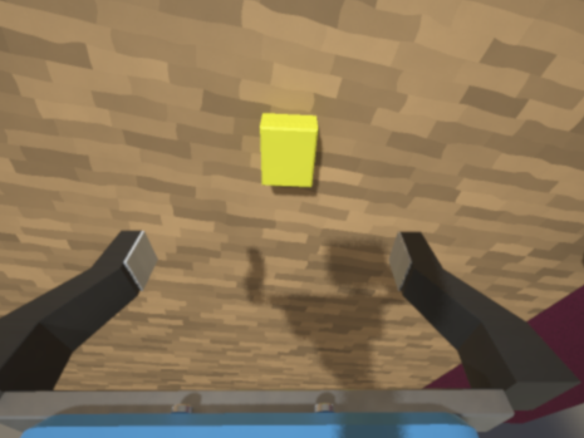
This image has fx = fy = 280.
I need the distance from the fingertips to the block.
A. 7.3 centimeters B. 3.6 centimeters
A

How much further along its pointing direction must the tool tip go to reach the level of point (x=268, y=354)?
A. 10.1 centimeters B. 20.9 centimeters C. 2.4 centimeters D. 4.9 centimeters
A

what's the side-to-side gap from the fingers to point (x=268, y=354)
A. 3.7 centimeters to the right B. 3.7 centimeters to the left
B

